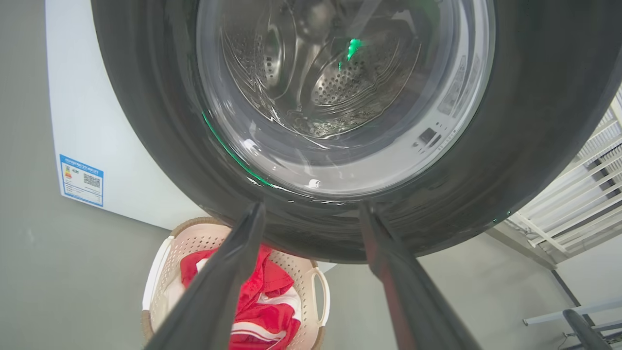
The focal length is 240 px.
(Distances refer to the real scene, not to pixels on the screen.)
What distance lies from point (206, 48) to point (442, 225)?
355mm

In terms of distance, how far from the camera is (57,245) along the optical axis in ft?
1.282

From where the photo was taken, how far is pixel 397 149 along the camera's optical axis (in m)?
0.385

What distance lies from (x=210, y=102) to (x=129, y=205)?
0.301 meters

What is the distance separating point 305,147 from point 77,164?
382 mm

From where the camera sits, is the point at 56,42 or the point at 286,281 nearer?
the point at 56,42

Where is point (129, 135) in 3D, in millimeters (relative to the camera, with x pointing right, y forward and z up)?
(-266, 350, 45)

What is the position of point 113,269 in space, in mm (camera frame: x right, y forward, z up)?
(-348, 415, -185)

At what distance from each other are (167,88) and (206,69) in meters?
0.051

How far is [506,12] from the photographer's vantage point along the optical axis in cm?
22.4

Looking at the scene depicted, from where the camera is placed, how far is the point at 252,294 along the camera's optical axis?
372 mm

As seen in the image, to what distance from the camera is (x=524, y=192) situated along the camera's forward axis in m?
0.238

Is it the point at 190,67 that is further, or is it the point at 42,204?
the point at 42,204

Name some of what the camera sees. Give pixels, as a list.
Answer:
- steel drum (335, 83)

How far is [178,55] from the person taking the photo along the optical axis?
10.53 inches

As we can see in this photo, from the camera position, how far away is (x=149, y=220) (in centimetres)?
48.2

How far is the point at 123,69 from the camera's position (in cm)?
26.3
